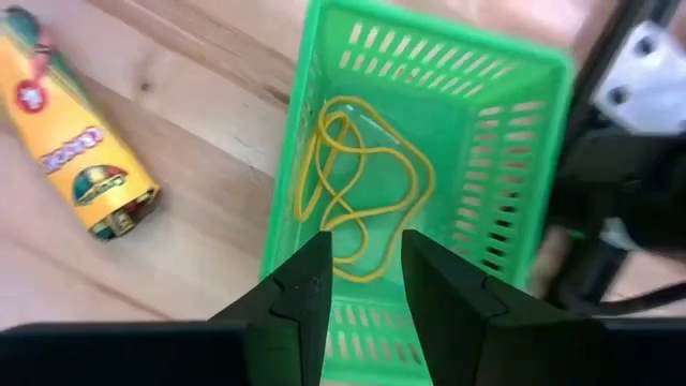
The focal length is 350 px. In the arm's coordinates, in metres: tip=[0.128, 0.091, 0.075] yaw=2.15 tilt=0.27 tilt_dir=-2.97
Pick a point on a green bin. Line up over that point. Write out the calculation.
Green bin: at (465, 86)
Spot straight below the gripper: (345, 209)
Gap right in the image ≈ 0.061 m
Gap up in the image ≈ 0.065 m
Image right, in the arm's axes = (cos(yaw), sin(yaw)) = (cos(2.15), sin(2.15)) = (-0.547, 0.837)
Image up, in the arm's axes = (-sin(yaw), cos(yaw)) = (-0.837, -0.547)
Move = gap right × image right + gap up × image up = 0.061 × (-0.547, 0.837) + 0.065 × (-0.837, -0.547) = (-0.088, 0.016) m
Target = tip + move = (0.128, 0.091) + (-0.088, 0.016) = (0.040, 0.107) m
Distance to move = √((-0.088)² + 0.016²) = 0.089 m
Lined up already (within 0.02 m)? 0.089 ≥ 0.02, so no
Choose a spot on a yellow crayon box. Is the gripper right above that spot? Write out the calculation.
Yellow crayon box: at (101, 180)
Spot straight below the gripper: (345, 209)
Gap right in the image ≈ -0.116 m
Gap up in the image ≈ 0.018 m
Image right, in the arm's axes = (cos(yaw), sin(yaw)) = (cos(2.15), sin(2.15)) = (-0.547, 0.837)
Image up, in the arm's axes = (-sin(yaw), cos(yaw)) = (-0.837, -0.547)
Move = gap right × image right + gap up × image up = -0.116 × (-0.547, 0.837) + 0.018 × (-0.837, -0.547) = (0.048, -0.107) m
Target = tip + move = (0.128, 0.091) + (0.048, -0.107) = (0.176, -0.016) m
Distance to move = √(0.048² + (-0.107)²) = 0.117 m
Lined up (within 0.02 m)? 0.117 ≥ 0.02, so no
